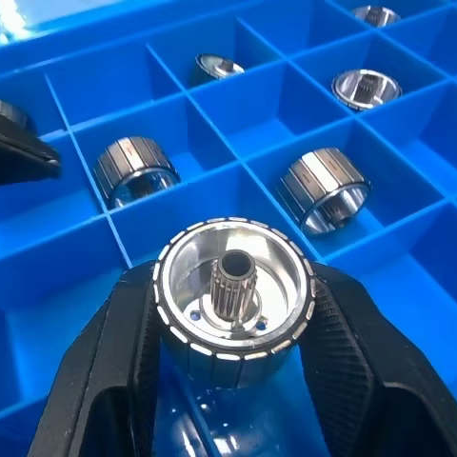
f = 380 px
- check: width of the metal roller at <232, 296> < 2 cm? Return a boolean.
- false
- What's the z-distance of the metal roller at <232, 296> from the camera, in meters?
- The camera is 0.079 m from the metal roller at <232, 296>.
